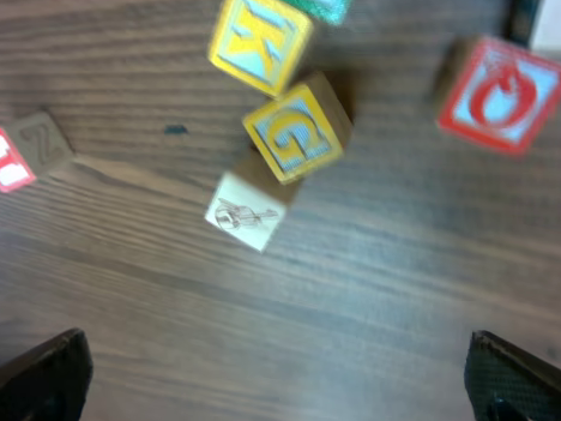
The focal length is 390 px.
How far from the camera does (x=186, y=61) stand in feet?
0.57

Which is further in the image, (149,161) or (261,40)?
(149,161)

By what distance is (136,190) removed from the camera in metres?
0.22

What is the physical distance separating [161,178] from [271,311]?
0.10 m

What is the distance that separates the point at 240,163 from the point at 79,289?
18.4 cm

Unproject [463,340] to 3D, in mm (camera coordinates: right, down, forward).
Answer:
(97, 69, 207)

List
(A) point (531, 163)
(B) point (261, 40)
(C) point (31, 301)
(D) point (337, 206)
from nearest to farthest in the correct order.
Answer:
(B) point (261, 40) < (A) point (531, 163) < (D) point (337, 206) < (C) point (31, 301)

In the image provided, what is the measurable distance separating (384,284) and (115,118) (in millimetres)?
164

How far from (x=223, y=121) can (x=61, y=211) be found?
5.27 inches

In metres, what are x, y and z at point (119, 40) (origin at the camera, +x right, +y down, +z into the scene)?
(-0.075, -0.079, 0.179)

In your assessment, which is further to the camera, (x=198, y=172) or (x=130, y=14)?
(x=198, y=172)

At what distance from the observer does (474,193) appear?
6.62 inches

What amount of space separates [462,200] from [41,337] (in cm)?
34.1

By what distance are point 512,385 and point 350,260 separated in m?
0.13

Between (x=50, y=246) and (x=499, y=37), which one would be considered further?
(x=50, y=246)

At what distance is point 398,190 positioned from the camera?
0.18m

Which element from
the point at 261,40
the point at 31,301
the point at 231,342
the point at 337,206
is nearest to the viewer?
the point at 261,40

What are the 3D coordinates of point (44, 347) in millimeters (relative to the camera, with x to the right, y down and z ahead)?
(-49, 28, 79)

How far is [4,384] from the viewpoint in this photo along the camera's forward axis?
66mm

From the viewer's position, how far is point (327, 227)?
0.20m

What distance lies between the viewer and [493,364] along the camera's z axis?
8.4 centimetres

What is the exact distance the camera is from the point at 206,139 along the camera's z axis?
191mm

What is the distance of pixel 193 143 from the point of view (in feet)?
0.64
